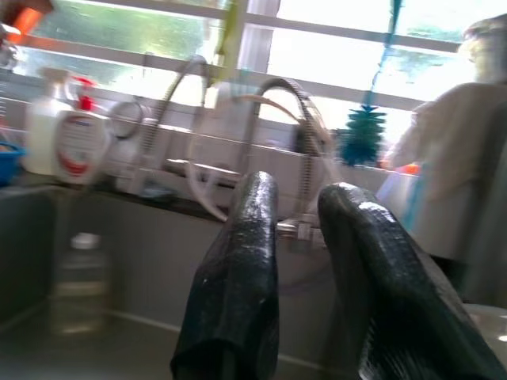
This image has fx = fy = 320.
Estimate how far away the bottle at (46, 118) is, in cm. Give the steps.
True size ≈ 19.1 cm
Edge pixels: (31, 171), (61, 70)
Apparent size = √((61 − 31)² + (171 − 70)²) = 105 px
Depth = focal length × true size ÷ apparent size = 320 × 19.1 ÷ 105 = 58.2 cm
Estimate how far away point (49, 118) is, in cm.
56.8
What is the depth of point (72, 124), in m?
0.549
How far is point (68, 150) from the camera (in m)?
0.550
